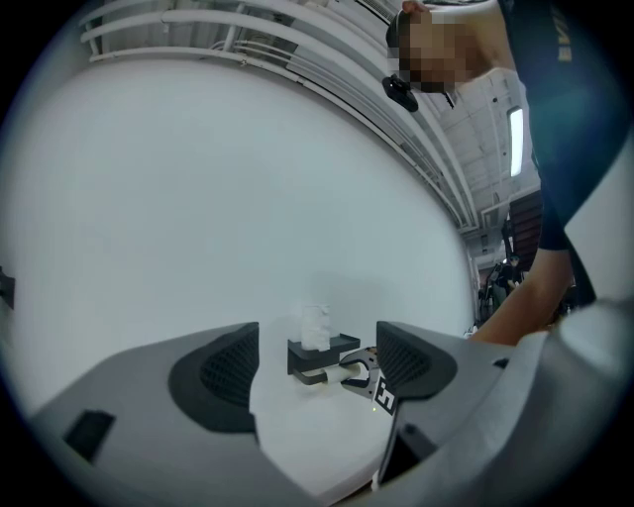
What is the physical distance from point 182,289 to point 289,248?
28.2 cm

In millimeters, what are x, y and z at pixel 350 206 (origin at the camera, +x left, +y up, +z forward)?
(-130, 186, 604)

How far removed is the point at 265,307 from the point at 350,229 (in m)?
0.40

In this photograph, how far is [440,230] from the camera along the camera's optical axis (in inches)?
55.94

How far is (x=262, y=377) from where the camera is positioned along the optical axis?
0.28 m

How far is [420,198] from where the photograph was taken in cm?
126.3

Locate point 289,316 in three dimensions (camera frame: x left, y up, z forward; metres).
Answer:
(0.076, -0.170, 0.362)

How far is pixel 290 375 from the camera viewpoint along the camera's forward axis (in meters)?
0.32

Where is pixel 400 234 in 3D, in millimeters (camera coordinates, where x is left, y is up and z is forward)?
(-472, 96, 798)

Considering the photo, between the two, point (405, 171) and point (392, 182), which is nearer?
point (392, 182)

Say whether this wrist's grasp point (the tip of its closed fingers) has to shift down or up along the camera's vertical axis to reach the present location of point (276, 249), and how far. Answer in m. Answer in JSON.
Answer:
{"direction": "up", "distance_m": 0.058}

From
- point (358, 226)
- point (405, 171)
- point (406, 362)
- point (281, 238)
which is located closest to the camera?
point (406, 362)

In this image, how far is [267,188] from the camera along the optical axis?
16.58 inches

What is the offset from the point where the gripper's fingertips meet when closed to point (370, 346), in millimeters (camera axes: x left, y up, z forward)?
(-184, -301, 370)

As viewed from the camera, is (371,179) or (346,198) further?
(371,179)

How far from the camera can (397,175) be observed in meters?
1.06

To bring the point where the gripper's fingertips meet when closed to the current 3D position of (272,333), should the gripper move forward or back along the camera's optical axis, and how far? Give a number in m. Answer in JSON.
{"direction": "forward", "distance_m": 0.220}

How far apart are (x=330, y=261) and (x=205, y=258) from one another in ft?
1.14

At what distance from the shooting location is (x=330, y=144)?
67.0cm

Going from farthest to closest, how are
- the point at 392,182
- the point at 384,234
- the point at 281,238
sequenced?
the point at 392,182, the point at 384,234, the point at 281,238

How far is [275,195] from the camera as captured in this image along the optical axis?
42.9cm

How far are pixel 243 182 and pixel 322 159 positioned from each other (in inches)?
14.81

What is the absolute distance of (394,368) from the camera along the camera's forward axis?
2.50 inches

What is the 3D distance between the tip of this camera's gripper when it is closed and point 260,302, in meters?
0.28

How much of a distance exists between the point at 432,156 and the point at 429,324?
151.7 cm

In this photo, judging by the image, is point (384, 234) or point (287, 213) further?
point (384, 234)

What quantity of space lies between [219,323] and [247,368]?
0.29 metres
